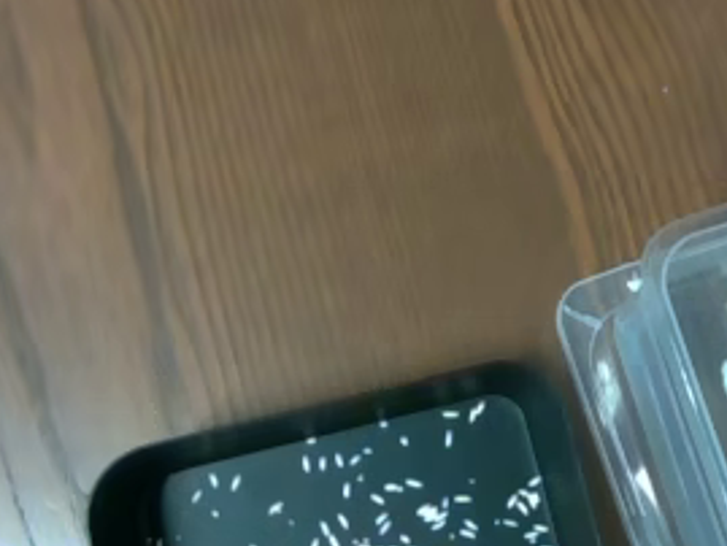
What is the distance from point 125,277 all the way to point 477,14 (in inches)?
8.19

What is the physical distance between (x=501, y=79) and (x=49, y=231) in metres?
0.217

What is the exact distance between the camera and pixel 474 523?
0.376 metres

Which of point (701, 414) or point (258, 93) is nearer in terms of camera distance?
point (701, 414)

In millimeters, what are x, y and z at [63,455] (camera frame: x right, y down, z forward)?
(-121, 76, 387)

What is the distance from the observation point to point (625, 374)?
15.13 inches

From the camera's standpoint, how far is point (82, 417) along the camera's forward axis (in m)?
0.391

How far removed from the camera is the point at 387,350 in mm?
398

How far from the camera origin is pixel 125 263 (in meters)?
0.408

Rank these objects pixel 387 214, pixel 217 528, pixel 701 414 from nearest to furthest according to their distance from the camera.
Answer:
1. pixel 701 414
2. pixel 217 528
3. pixel 387 214

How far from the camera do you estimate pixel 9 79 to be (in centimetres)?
42.9

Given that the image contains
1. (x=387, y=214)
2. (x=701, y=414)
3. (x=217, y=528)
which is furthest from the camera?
(x=387, y=214)

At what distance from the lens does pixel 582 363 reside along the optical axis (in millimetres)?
391

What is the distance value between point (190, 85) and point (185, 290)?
9.7 centimetres

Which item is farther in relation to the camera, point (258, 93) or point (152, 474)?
point (258, 93)

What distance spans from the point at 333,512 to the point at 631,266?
0.176 m

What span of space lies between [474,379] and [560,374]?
4.0 centimetres

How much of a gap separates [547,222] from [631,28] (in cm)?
11.7

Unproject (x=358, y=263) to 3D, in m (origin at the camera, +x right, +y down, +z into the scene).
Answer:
(0.000, -0.004, 0.408)

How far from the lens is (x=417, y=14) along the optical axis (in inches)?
17.30

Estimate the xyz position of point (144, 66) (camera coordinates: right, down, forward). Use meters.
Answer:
(-0.097, -0.094, 0.431)

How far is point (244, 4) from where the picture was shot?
440mm
